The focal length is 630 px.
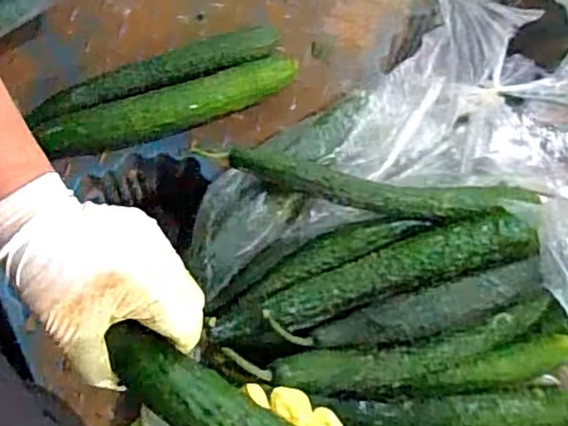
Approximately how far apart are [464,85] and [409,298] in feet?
0.824

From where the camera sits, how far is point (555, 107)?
75.1cm

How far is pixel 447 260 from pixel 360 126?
145 mm

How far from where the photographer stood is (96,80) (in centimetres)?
64.3

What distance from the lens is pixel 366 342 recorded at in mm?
570

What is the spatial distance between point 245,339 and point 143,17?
375mm

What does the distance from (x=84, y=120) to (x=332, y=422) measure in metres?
0.388

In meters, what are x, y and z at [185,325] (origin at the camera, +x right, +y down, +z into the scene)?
(-0.055, 0.060, 0.352)

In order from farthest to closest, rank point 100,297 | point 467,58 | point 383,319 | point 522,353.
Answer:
1. point 467,58
2. point 522,353
3. point 383,319
4. point 100,297

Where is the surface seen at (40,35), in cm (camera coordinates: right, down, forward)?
(-27.7, -20.0, 66.0)

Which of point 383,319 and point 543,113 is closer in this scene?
point 383,319

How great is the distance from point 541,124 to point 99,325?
1.885ft

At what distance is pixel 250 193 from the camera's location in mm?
620

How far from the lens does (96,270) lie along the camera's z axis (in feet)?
1.115

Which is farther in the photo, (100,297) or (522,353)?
(522,353)

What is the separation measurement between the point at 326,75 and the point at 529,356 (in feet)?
1.076

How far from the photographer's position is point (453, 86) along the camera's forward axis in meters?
0.690

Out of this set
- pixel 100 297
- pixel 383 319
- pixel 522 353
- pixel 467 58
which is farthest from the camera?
pixel 467 58

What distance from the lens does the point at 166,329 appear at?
0.349m

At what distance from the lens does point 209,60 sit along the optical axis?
660 mm

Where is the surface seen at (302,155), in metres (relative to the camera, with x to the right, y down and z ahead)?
(0.016, -0.057, 0.628)

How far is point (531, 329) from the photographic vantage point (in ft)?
2.132

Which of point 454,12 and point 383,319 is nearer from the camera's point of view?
point 383,319
